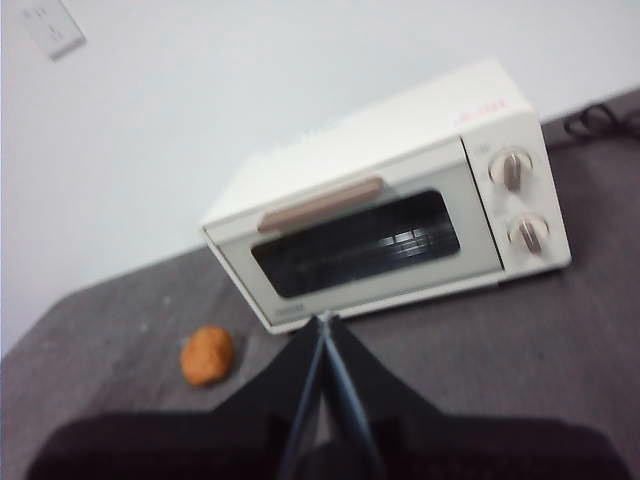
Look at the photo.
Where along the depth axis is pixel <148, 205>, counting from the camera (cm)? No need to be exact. Roughly 100 cm.
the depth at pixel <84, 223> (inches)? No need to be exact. Roughly 41 in.
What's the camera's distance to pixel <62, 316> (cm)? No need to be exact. Roughly 103 cm.
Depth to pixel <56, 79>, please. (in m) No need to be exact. Roughly 0.87 m.
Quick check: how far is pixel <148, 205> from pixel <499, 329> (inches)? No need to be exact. Roughly 31 in.
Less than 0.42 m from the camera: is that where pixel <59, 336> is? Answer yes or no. No.
